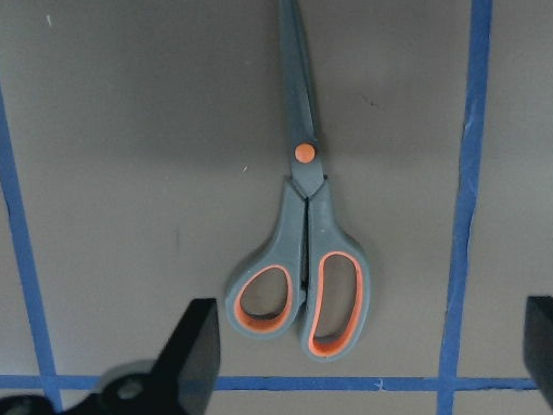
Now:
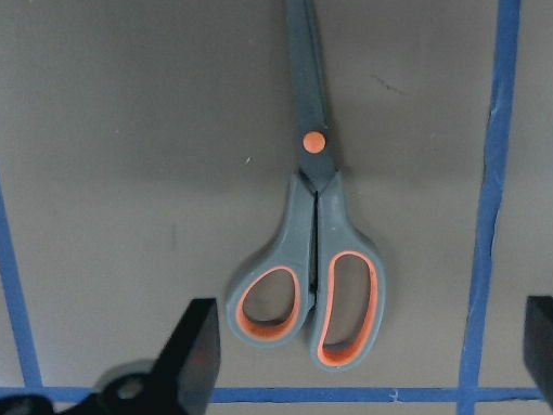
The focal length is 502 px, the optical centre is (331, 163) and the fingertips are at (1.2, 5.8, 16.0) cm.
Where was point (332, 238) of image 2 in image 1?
[322, 240]
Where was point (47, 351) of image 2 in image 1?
[61, 342]
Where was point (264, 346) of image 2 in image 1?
[259, 338]
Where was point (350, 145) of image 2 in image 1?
[337, 155]
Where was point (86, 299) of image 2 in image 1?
[97, 295]
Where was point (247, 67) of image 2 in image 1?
[245, 85]
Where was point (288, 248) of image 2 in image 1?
[282, 249]
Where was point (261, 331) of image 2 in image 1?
[257, 324]
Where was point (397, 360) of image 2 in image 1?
[382, 351]
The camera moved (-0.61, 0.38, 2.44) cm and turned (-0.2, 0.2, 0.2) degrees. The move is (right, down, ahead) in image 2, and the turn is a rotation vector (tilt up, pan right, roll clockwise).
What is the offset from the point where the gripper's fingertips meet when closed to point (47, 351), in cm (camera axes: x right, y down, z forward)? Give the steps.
In image 1: (61, 342)
Lens distortion: small
Without the rotation = (61, 342) rotated by (0.2, -0.2, -0.2) degrees = (60, 341)
Shift in x = 60 - 47 = 13 px
Pixels from centre = 60 - 331 = -271 px
Depth = (focal length * move right - pixels from centre * move ahead) / shift = (502 * (-0.61) - (-271) * 2.44) / 13 = (-306.22 - (-661.24)) / 13 = 355.02 / 13 = 27.3 cm
Right of the camera = (x - centre x) * depth / focal length = (47 - 331) * 27.3 / 502 = -15.4 cm
Down from the camera = (y - centre y) * depth / focal length = (351 - 163) * 27.3 / 502 = 10.2 cm
Offset = (right, down, depth) - fingertips = (-15.4, 10.2, 27.3) - (1.2, 5.8, 16.0) = (-16.6, 4.4, 11.3) cm
Between the fingers? no
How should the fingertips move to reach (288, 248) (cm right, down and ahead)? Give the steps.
In image 1: (282, 249)
Lens distortion: small
Without the rotation = (282, 249) rotated by (0.2, -0.2, -0.2) degrees = (281, 247)
Shift in x = 281 - 288 = -7 px, too small to triangulate
Depth by eye: about 23.6 cm
Right of the camera = (x - centre x) * depth / focal length = (288 - 331) * 23.6 / 502 = -2.0 cm
Down from the camera = (y - centre y) * depth / focal length = (248 - 163) * 23.6 / 502 = 4.0 cm
Offset = (right, down, depth) - fingertips = (-2.0, 4.0, 23.6) - (1.2, 5.8, 16.0) = (-3.2, -1.8, 7.6) cm
Between the fingers? no
